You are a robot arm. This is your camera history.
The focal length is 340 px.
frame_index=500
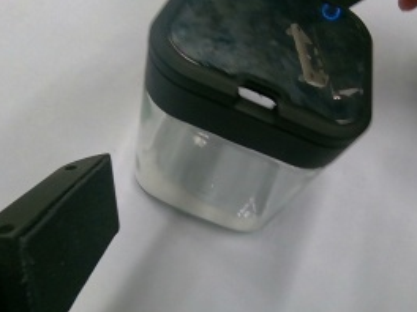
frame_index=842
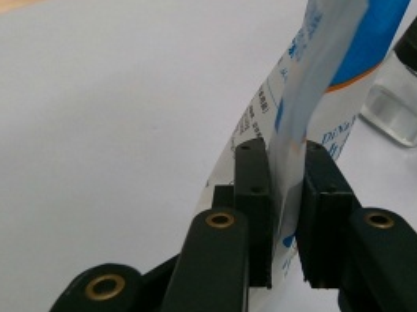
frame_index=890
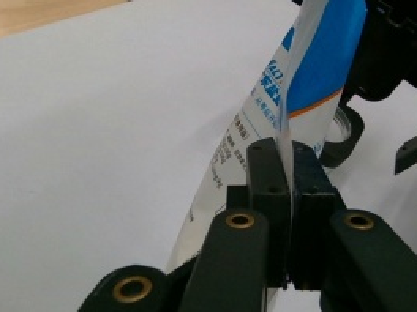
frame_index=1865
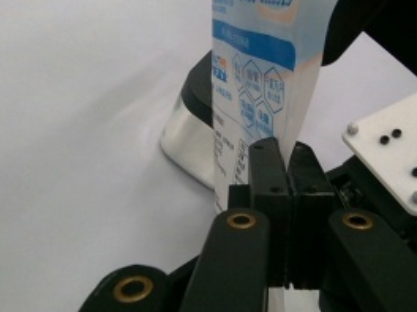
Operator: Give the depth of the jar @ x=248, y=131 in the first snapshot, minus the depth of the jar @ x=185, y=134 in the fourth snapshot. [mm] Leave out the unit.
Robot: -138
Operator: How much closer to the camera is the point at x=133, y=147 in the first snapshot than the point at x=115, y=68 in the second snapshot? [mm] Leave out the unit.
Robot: 101
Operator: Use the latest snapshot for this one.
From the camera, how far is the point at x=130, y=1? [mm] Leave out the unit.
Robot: 341
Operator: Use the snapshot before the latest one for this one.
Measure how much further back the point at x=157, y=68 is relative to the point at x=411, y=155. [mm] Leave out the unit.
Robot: 154
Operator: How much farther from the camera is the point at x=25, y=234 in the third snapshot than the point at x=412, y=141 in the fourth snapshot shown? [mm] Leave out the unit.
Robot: 98
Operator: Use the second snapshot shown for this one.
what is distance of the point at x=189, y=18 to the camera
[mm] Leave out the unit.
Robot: 340
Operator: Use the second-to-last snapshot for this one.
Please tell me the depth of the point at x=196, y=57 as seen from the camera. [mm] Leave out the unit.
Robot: 423
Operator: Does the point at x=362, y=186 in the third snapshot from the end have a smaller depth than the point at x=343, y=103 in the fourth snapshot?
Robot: yep
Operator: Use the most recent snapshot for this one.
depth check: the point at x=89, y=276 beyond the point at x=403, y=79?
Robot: nope
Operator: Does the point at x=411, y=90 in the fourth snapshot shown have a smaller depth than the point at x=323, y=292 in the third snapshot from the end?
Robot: nope
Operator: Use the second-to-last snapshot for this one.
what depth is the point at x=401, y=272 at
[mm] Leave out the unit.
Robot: 56
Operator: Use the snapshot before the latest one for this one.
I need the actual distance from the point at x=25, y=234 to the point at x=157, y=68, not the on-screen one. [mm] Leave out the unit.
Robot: 220
